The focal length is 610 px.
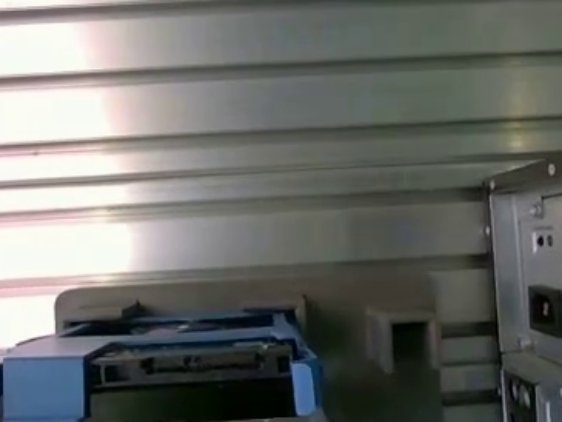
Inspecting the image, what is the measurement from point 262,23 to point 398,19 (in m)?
0.081

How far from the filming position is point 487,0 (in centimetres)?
36.9

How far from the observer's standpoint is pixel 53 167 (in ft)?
1.164

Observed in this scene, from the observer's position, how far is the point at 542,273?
319mm

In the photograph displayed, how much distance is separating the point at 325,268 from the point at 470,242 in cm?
8.7

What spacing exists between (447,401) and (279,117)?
0.634 feet

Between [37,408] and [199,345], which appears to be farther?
[199,345]

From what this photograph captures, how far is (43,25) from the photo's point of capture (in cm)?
36.0

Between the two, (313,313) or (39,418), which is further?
(313,313)

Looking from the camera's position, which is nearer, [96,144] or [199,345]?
[199,345]

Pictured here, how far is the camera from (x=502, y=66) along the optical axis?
36.7 cm

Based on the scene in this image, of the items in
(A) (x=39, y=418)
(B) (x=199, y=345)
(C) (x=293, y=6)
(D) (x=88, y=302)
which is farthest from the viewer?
(C) (x=293, y=6)

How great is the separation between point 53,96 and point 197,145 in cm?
9.0

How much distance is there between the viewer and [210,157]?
0.358 meters

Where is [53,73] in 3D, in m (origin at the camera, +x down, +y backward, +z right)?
(-0.081, -0.358, -0.134)

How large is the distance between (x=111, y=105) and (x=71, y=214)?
0.068 meters

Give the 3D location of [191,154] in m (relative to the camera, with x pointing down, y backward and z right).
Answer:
(-0.033, -0.358, -0.052)

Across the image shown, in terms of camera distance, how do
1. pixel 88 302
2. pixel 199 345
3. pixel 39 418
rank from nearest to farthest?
pixel 39 418, pixel 199 345, pixel 88 302

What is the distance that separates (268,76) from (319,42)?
3.6cm

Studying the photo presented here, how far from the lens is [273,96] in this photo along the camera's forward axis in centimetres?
36.1

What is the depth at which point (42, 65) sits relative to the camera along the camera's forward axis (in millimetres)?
358

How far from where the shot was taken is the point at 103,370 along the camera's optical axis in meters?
0.196

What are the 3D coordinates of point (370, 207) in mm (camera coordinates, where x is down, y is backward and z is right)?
(-2, -359, 52)
